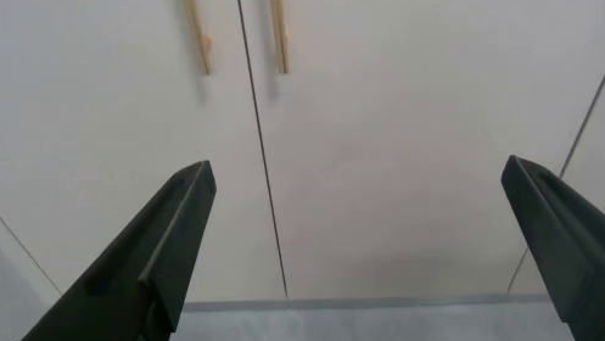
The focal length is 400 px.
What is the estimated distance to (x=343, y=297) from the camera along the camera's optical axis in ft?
2.399

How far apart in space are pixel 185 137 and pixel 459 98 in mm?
331

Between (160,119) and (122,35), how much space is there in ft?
0.333

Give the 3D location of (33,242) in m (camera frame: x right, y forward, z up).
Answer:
(-0.420, 0.638, -0.114)

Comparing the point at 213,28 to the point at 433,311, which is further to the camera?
the point at 433,311

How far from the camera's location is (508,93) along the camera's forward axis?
0.442 m

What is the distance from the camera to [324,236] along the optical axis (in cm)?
61.6

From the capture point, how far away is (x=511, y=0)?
0.379 meters

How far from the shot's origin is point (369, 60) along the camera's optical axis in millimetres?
425

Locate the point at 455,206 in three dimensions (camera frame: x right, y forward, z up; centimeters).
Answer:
(22.4, 56.2, -5.2)

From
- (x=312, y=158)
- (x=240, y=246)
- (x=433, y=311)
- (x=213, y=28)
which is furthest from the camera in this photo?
(x=433, y=311)

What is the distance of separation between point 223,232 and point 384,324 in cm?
42.6

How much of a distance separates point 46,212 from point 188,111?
293 millimetres

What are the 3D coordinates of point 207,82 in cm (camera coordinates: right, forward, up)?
(-10.4, 45.0, 9.8)

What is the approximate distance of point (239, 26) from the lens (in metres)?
0.408

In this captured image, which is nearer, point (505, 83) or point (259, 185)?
point (505, 83)

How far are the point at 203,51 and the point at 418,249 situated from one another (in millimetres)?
435

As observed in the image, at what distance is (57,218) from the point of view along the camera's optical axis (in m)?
0.600

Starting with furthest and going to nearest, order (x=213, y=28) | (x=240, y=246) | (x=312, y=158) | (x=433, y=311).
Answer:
(x=433, y=311) > (x=240, y=246) > (x=312, y=158) > (x=213, y=28)

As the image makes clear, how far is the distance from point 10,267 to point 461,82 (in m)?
0.754

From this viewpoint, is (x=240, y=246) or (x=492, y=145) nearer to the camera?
(x=492, y=145)

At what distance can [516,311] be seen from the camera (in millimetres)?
795

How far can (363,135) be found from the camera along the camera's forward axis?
48.8 cm
